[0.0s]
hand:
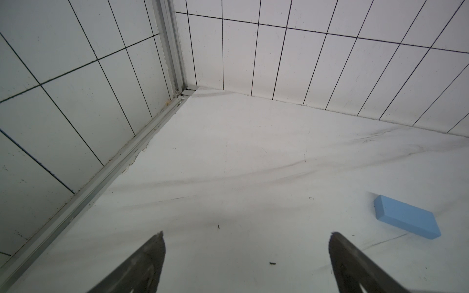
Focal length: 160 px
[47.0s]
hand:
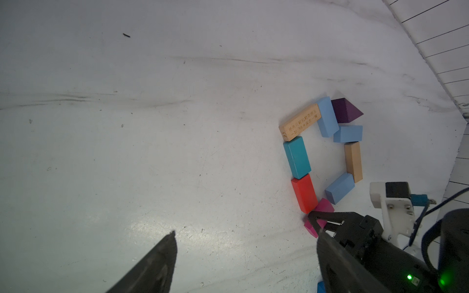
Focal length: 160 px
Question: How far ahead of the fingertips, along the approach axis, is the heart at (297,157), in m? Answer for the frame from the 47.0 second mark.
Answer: around 0.167 m

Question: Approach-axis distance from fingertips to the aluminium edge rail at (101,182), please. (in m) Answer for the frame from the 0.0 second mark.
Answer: around 0.148 m

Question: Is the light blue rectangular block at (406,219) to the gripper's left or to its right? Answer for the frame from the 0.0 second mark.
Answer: right

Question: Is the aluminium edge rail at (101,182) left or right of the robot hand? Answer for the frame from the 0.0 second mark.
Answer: left

